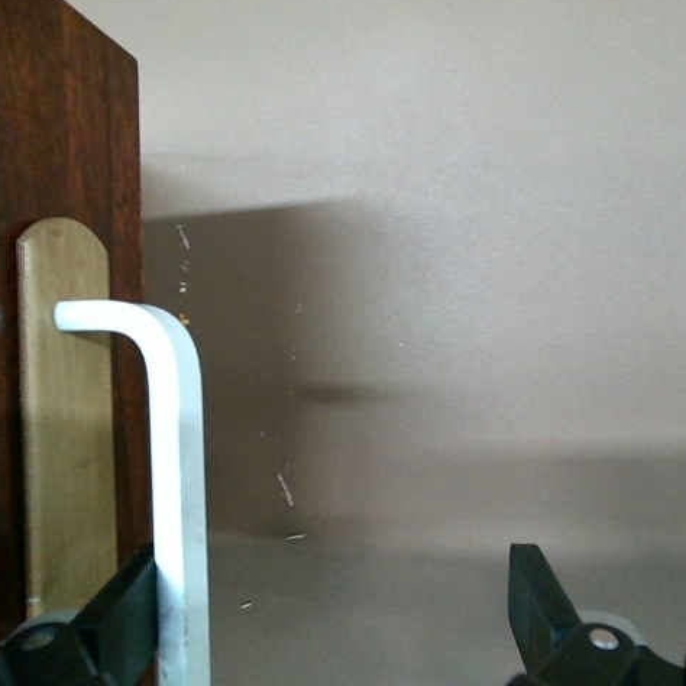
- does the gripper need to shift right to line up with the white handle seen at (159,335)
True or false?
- False
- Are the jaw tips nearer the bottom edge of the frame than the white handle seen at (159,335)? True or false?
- True
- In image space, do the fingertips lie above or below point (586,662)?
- Above
